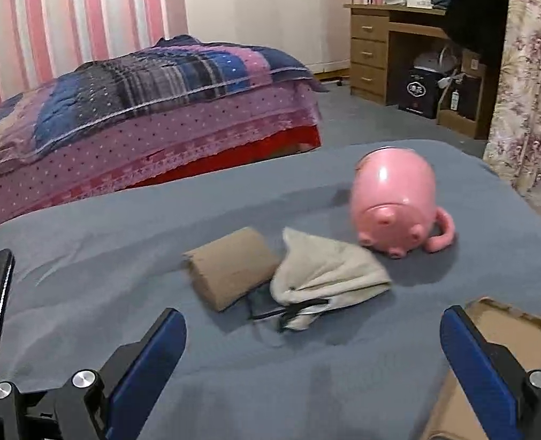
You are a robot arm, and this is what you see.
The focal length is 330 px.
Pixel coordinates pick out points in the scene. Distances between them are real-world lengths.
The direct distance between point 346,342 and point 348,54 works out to 3.17 m.
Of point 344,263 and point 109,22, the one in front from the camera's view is point 344,263.
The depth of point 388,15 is 1.79 m.
